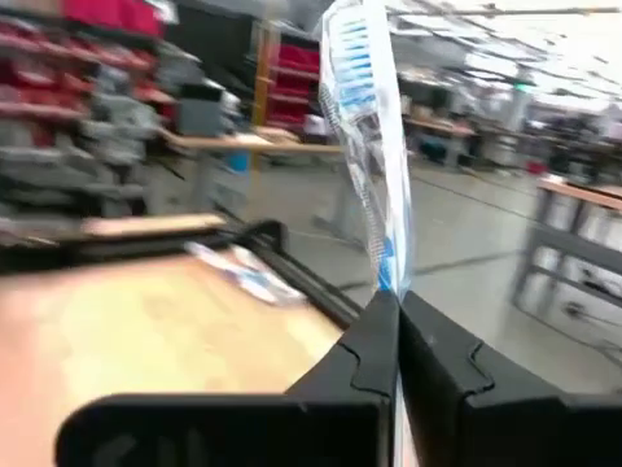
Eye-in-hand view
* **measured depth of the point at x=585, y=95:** 442.0 cm
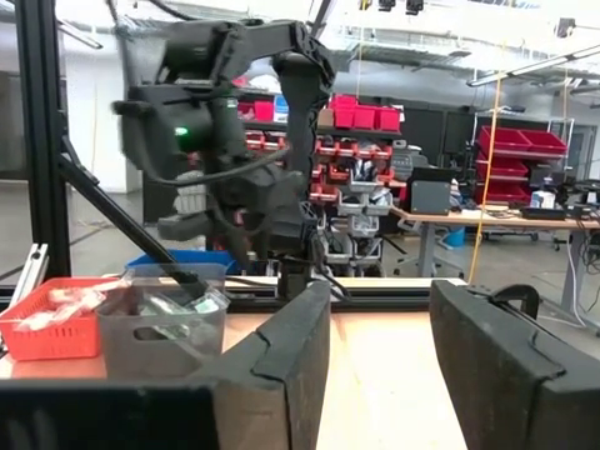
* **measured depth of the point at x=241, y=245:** 47.7 cm
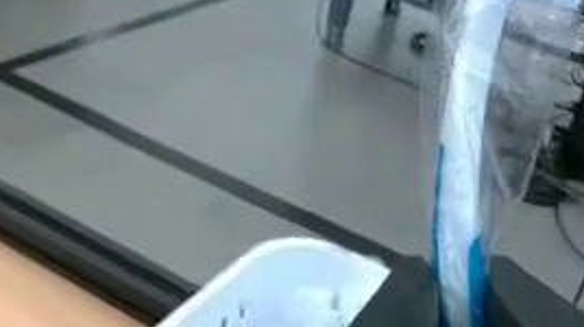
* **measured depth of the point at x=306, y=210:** 179.2 cm
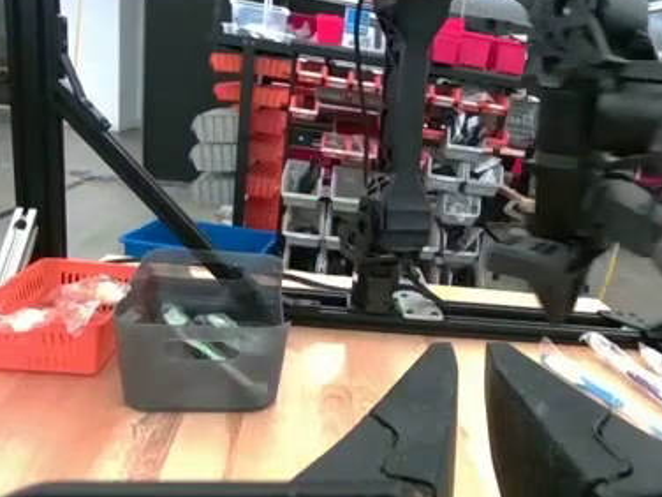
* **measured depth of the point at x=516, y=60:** 205.1 cm
